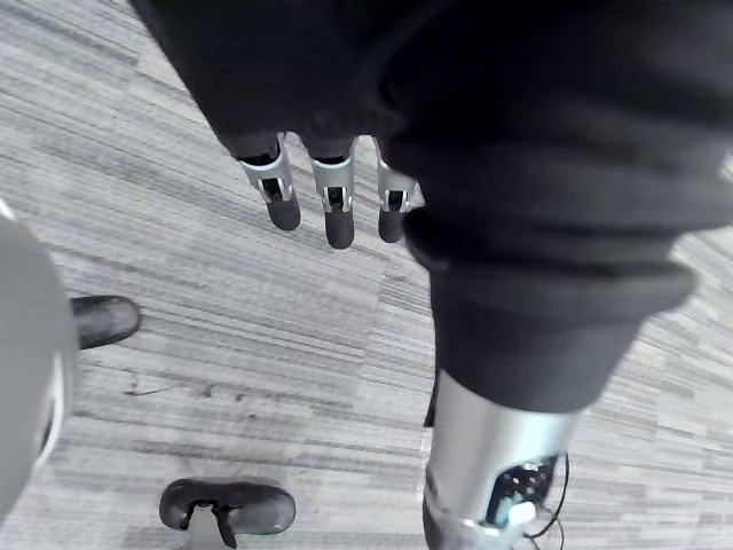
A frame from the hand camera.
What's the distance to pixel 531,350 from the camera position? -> 62 mm
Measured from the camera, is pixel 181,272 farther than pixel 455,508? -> Yes
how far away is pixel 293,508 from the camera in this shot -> 559 mm
